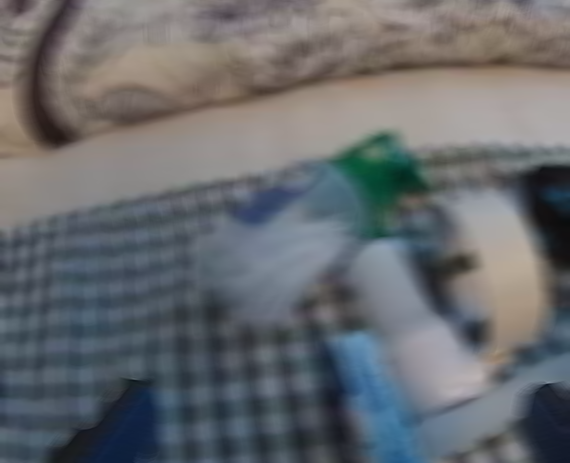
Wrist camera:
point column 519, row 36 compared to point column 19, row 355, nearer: point column 19, row 355
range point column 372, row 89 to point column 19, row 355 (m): 0.345
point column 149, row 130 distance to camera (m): 0.374
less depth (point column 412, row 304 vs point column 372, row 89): point column 412, row 304
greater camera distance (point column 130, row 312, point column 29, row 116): point column 29, row 116
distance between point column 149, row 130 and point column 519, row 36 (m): 0.346
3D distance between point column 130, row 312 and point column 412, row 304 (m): 0.165
